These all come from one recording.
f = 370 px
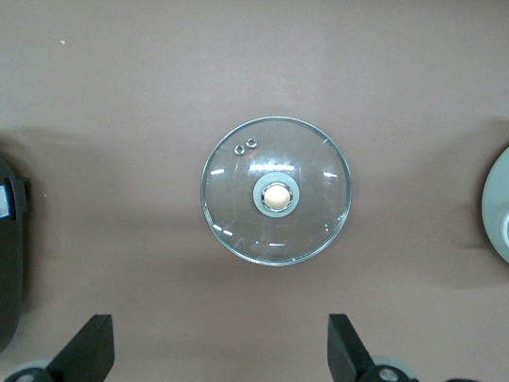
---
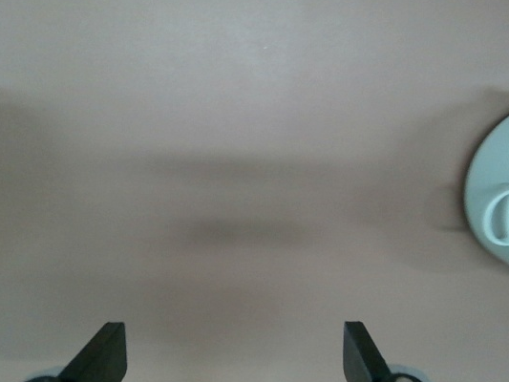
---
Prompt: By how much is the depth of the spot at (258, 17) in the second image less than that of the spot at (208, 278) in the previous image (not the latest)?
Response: 0.133m

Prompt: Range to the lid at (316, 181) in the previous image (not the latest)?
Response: about 0.585m

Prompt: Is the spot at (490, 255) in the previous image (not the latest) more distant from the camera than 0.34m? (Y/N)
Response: Y

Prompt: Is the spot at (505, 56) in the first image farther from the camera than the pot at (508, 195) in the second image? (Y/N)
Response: Y

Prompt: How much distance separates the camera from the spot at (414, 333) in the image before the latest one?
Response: about 0.614m

